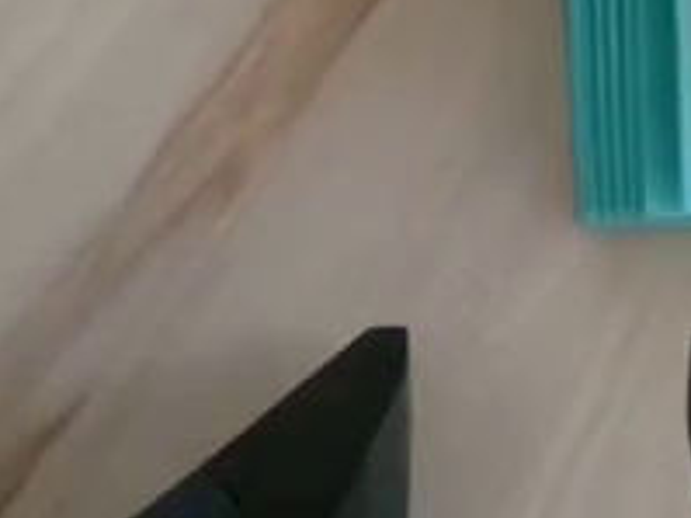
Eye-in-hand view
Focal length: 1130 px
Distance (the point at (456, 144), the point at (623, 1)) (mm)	27
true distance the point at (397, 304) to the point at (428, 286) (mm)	5
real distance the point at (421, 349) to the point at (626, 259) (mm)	32
